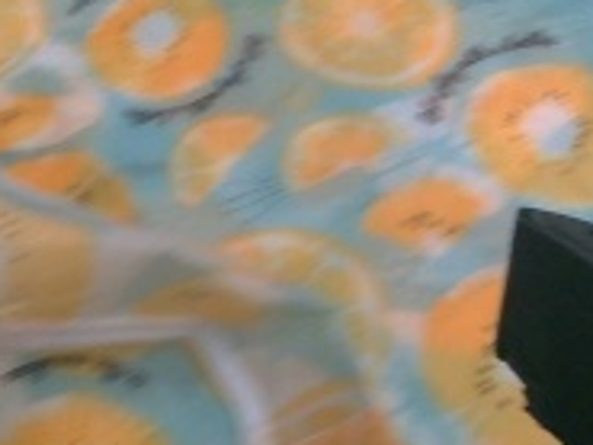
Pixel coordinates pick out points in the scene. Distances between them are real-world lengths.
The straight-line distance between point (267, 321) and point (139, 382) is 3.4cm.
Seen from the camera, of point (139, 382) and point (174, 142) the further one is point (174, 142).
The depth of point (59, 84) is 20.5cm.
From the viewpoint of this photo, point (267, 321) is 16.9cm away.
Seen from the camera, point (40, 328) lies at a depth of 16.6cm.
